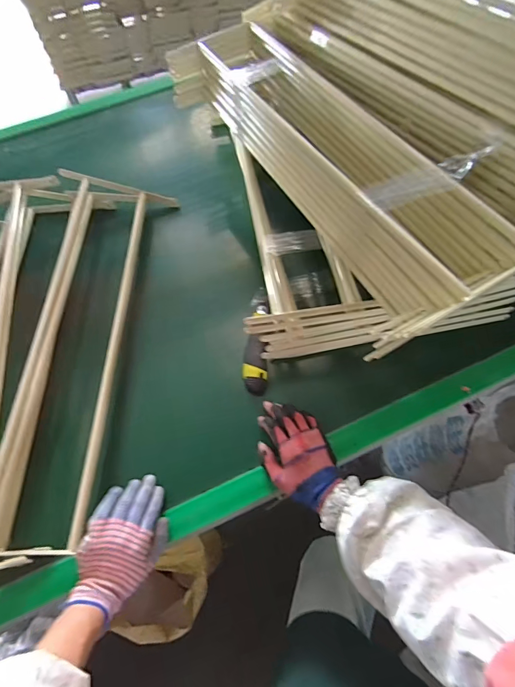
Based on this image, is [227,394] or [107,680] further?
[107,680]

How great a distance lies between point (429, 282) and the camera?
0.46 meters

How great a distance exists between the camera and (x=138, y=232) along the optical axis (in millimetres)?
778

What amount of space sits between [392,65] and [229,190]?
1.501 ft

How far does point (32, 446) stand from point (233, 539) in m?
0.89

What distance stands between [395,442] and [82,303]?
1055mm

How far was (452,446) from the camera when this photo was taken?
3.322ft

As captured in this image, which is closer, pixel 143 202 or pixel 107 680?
pixel 143 202

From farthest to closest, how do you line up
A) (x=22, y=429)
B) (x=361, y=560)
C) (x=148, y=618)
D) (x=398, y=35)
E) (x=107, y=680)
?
(x=107, y=680) → (x=148, y=618) → (x=398, y=35) → (x=22, y=429) → (x=361, y=560)

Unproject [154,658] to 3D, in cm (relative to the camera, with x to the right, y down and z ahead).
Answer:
(-31.2, 95.6, 114.5)

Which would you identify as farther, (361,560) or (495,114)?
(495,114)

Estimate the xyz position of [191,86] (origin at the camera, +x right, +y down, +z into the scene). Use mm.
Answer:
(-143, -555, 816)

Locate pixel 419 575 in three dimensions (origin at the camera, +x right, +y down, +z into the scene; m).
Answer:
(0.164, 0.235, 0.381)

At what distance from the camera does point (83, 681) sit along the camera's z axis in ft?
1.10

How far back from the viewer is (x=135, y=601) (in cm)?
98.1

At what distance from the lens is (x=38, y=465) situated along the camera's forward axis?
602 mm

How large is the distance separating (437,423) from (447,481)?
15.9 cm

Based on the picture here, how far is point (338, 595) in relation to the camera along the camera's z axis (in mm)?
629

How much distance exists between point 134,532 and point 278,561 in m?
0.86

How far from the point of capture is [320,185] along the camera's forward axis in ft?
1.92

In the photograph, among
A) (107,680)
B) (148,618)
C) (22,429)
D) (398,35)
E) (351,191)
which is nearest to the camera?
(351,191)

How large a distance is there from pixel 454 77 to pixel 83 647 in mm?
967

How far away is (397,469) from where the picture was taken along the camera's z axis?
123.3 centimetres
